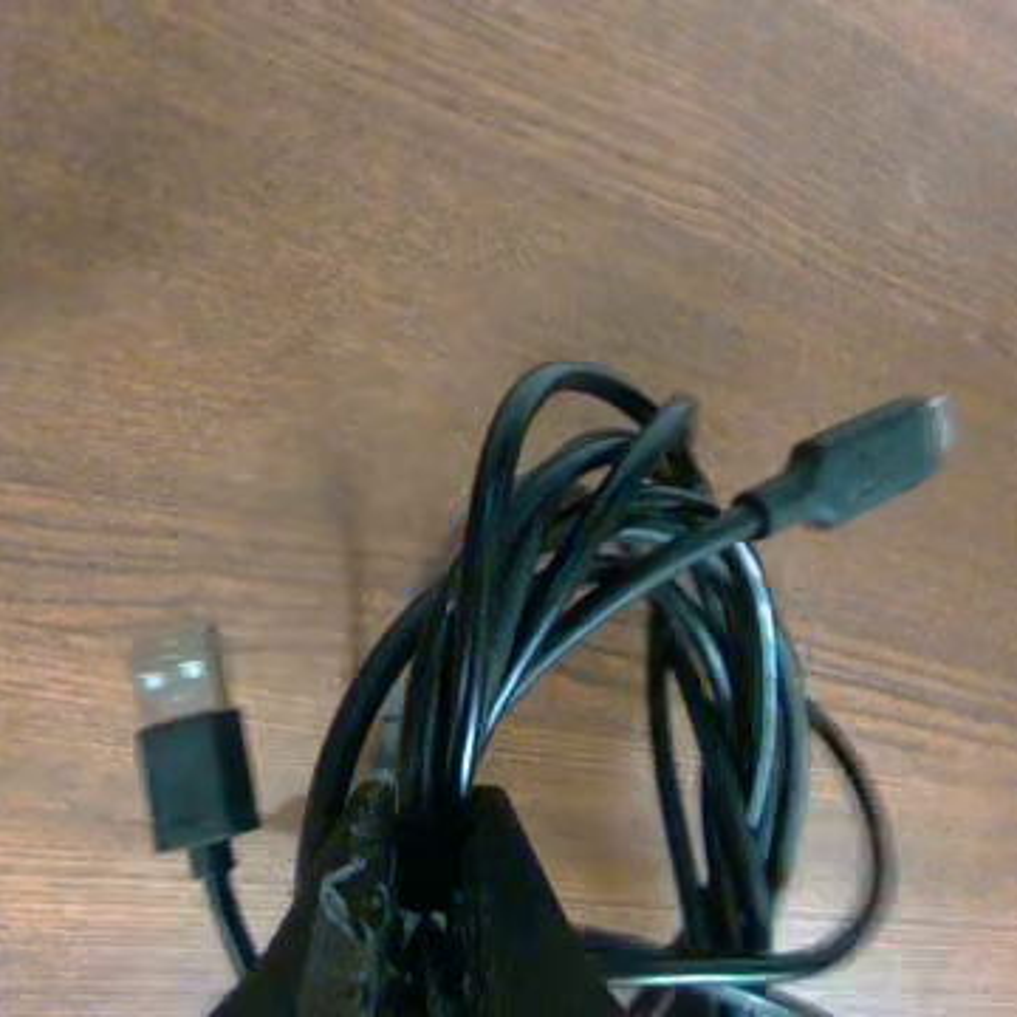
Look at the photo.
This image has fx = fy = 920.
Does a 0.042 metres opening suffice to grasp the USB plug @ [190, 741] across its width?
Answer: Yes
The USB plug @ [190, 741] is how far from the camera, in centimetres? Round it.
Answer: The USB plug @ [190, 741] sits 25 centimetres from the camera.
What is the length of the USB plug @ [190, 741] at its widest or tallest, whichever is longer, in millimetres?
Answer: In real life, the USB plug @ [190, 741] is about 58 millimetres long.
